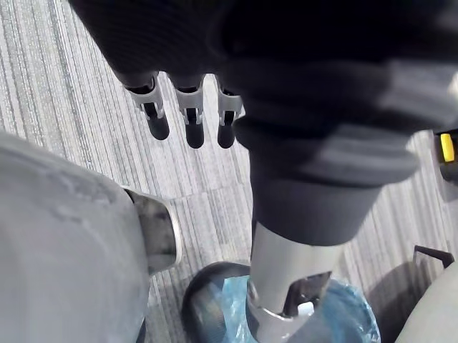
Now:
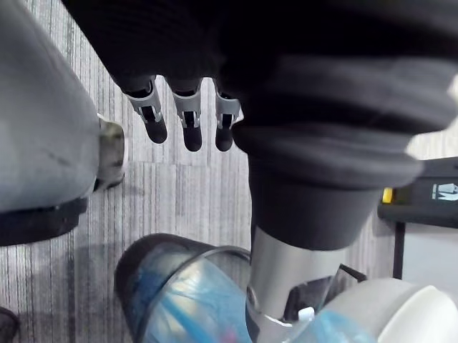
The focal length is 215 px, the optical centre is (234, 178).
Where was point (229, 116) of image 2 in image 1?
on the gripper
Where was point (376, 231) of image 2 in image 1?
[445, 196]
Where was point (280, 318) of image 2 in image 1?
on the gripper
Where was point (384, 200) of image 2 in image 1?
[446, 159]
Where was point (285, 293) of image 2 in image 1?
on the gripper
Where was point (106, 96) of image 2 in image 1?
[120, 144]
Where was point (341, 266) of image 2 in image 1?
[415, 248]
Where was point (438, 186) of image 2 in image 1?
out of view
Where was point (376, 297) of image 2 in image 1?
out of view
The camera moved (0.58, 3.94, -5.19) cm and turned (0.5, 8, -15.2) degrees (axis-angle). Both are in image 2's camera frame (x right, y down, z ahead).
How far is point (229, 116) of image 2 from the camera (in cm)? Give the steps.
Match in image 1: it moves with the camera, so can't triangulate
Depth ≈ 14.2 cm
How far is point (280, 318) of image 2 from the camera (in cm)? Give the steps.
Match in image 1: it moves with the camera, so can't triangulate
Depth ≈ 8.6 cm
